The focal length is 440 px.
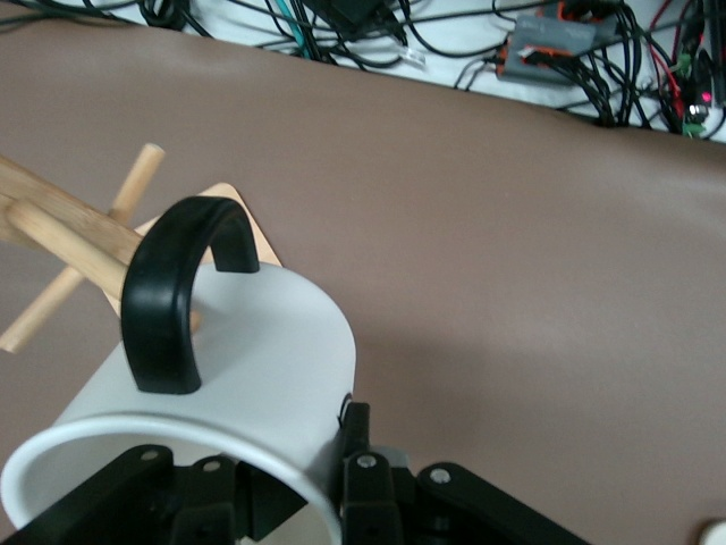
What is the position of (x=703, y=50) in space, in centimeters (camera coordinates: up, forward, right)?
(28.4, 54.8, 42.3)

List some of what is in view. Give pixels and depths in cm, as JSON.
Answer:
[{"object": "pegs", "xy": [68, 233], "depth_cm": 14.7}, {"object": "cup", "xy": [267, 353], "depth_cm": 13.3}]

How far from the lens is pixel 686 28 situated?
55.5 cm

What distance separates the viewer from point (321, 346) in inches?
5.87

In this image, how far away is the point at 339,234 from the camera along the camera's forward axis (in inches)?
18.63

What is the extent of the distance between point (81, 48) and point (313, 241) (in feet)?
1.031

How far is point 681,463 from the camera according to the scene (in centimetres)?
49.7

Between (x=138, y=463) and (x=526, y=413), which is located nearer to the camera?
(x=138, y=463)

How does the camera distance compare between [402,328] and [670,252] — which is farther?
[670,252]

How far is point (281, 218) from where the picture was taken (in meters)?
0.466

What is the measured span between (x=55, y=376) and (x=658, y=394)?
645 millimetres

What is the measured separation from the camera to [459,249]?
0.489m

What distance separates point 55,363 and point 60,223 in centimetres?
35.2

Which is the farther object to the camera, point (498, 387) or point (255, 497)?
point (498, 387)

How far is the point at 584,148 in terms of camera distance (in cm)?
52.1

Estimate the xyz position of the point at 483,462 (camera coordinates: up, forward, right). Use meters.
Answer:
(-0.198, 0.468, 0.125)

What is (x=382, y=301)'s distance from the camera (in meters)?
0.472

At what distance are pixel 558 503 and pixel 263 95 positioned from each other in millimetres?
547
